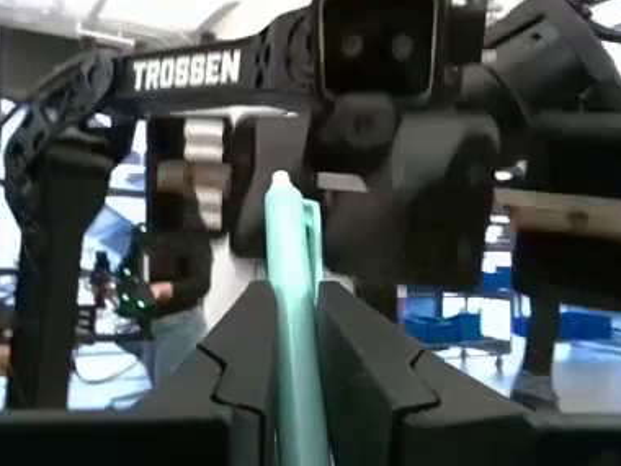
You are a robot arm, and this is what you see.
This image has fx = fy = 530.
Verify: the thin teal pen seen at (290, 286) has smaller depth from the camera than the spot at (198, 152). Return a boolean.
true
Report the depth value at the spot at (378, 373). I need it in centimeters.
7.1 centimeters
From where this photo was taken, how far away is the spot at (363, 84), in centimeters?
20.8 centimeters
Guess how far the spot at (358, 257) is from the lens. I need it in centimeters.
17.2 centimeters
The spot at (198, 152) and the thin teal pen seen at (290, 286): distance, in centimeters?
13.3 centimeters
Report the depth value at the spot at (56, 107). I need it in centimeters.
38.5 centimeters
